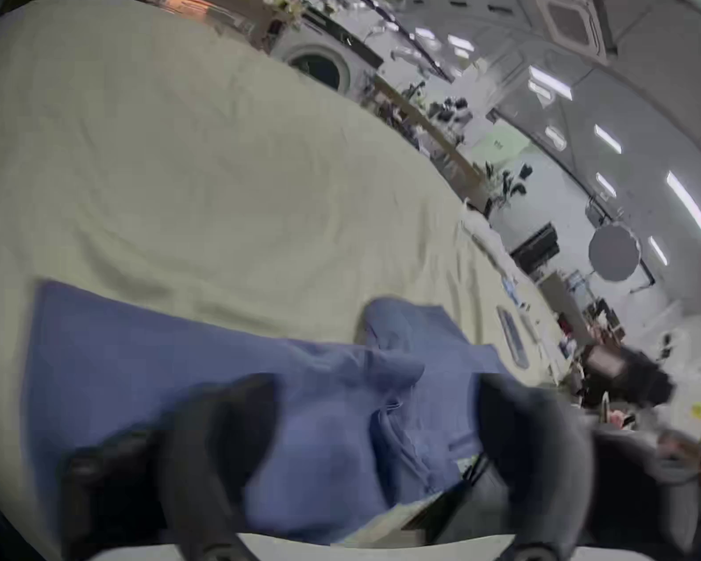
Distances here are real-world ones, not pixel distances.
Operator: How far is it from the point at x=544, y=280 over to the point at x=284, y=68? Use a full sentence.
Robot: As the crow flies, the point at x=544, y=280 to the point at x=284, y=68 is 3.846 meters.
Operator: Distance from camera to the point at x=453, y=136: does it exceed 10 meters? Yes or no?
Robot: no
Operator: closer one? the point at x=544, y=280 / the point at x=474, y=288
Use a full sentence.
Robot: Of the point at x=474, y=288 and the point at x=544, y=280, the one nearer the lens is the point at x=474, y=288.
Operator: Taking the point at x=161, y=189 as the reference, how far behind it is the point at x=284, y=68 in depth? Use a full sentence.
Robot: Compared with the point at x=161, y=189, the point at x=284, y=68 is farther from the lens by 0.428 meters.
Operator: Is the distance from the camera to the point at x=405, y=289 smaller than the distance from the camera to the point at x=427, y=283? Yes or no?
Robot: yes
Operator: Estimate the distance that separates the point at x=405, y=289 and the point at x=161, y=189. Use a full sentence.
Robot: Taking depth into account, the point at x=405, y=289 and the point at x=161, y=189 are 0.277 meters apart.
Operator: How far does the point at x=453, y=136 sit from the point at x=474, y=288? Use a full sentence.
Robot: The 3D distance between the point at x=474, y=288 and the point at x=453, y=136 comes to 4.653 meters.
